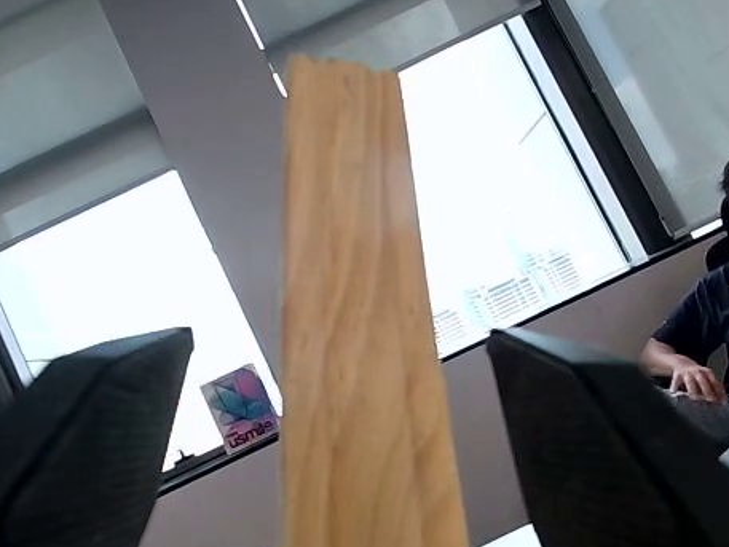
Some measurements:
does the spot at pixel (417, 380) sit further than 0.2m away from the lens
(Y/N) N
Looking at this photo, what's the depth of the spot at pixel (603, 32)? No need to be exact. ~2.2m
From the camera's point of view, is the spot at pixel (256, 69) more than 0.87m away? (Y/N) Y
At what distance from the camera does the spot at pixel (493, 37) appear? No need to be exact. ~2.2m
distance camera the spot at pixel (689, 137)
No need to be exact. ~2.1m
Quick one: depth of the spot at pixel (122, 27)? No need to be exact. ~2.0m
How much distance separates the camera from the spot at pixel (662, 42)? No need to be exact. ~2.2m
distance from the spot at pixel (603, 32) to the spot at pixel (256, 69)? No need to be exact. ~1.4m
